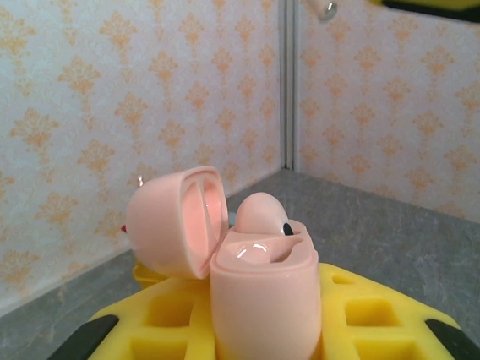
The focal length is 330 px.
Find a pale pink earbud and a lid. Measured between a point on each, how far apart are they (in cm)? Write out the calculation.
Pale pink earbud: pixel (262, 215), depth ≈ 7.9 cm
Lid: pixel (177, 220), depth ≈ 5.7 cm
Difference in the image plane ≈ 1.5 cm
Depth difference = 7.9 - 5.7 = 2.2 cm
Total distance = √(difference in the image plane² + depth difference²) = √(1.5² + 2.2²) = 2.7 cm
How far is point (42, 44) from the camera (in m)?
0.44
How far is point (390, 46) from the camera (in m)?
0.68
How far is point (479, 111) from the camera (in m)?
0.61
